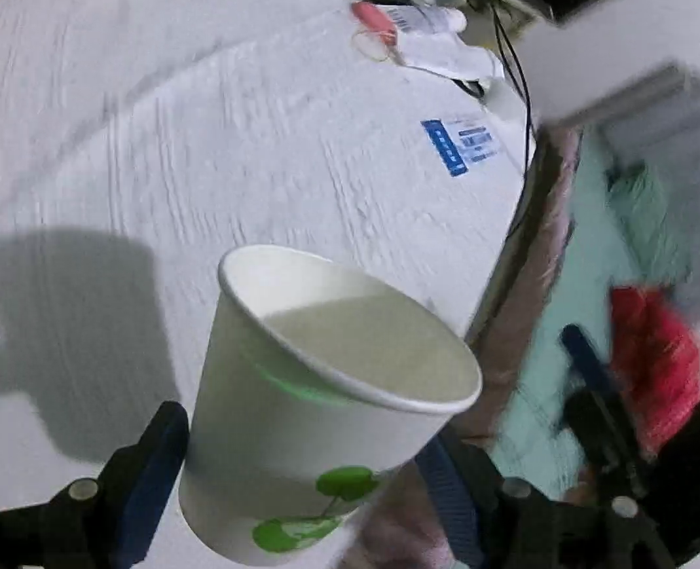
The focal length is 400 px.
1. What distance is there between the white paper cup at (321, 401) and the point at (297, 524)? I need it in cm. No need to be exact.
4 cm
2. Where along the depth axis is the white paper cup at (321, 401), counting from the camera? I need it in cm. No need to be exact.
7 cm
3. What's the distance between the point at (313, 226) and the point at (416, 383)? I need it in cm. No need to be exact.
15 cm
4. Identify whichever of the point at (297, 524) and the point at (355, 103) lies farther from the camera.
the point at (355, 103)
5. I'd like the distance from the camera to the point at (416, 383). I need it in cm. No need to be exact.
10 cm
6. The point at (552, 20) and the point at (313, 226): which is further from the camera?
the point at (552, 20)
7. Tell me the distance between the camera and the point at (302, 492). I need it in cm. No need to be exact.
8 cm
